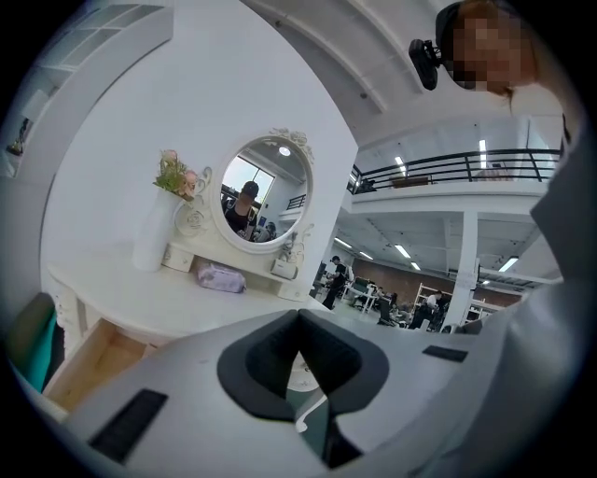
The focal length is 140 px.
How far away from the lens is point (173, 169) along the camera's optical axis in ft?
0.848

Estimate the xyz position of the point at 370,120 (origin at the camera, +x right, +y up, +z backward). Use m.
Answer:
(2.368, 3.710, -3.412)

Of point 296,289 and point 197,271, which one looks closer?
point 197,271

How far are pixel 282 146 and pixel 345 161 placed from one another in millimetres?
526

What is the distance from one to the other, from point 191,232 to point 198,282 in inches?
8.82

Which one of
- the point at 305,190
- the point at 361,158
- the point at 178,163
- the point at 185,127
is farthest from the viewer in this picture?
the point at 361,158

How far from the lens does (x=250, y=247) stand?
627 millimetres

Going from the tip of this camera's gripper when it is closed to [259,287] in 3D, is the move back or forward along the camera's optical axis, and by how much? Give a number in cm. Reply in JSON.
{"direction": "forward", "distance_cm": 50.6}

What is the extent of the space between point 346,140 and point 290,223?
822 millimetres

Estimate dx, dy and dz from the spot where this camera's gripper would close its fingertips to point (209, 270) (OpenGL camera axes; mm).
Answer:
(-287, -53, -294)

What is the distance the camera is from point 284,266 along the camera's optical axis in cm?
60.9

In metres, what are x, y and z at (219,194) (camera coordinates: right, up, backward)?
(-0.327, 0.182, -0.544)

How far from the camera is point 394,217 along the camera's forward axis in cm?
286.6

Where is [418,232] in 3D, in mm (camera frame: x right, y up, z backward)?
(3065, 107, -2890)

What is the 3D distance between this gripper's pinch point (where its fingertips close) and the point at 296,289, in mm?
560

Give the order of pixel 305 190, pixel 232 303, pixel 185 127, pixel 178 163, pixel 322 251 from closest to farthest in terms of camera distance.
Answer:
pixel 178 163, pixel 232 303, pixel 185 127, pixel 305 190, pixel 322 251

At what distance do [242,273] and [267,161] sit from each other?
0.550 m

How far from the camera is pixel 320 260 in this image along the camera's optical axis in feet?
2.910

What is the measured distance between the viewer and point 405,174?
2.656 meters

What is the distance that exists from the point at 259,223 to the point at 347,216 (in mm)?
3237

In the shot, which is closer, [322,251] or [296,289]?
[296,289]

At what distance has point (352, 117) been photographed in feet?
11.910

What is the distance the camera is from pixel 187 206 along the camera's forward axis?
0.480 meters

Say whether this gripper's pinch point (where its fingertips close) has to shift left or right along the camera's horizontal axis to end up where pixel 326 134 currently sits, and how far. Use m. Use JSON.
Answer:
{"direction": "right", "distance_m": 0.189}

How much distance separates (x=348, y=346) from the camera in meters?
0.058

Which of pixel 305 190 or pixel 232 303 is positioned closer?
pixel 232 303

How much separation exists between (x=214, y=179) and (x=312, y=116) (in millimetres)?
734
